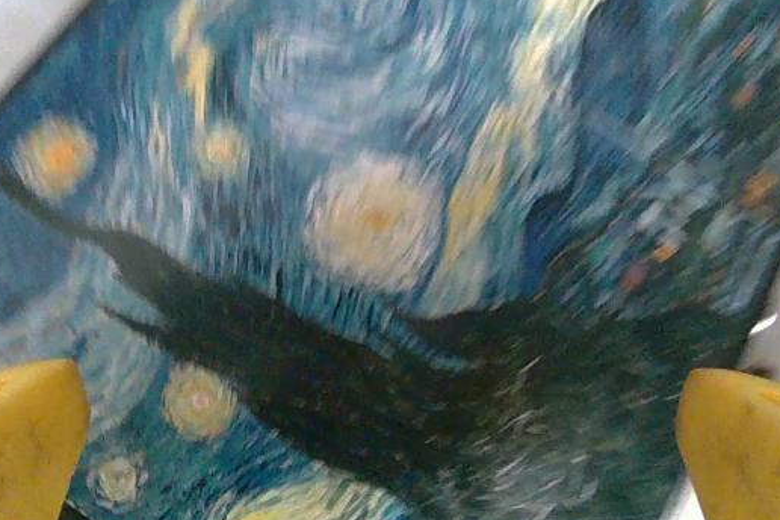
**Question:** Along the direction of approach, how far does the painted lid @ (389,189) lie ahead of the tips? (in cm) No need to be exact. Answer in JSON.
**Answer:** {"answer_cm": 5}

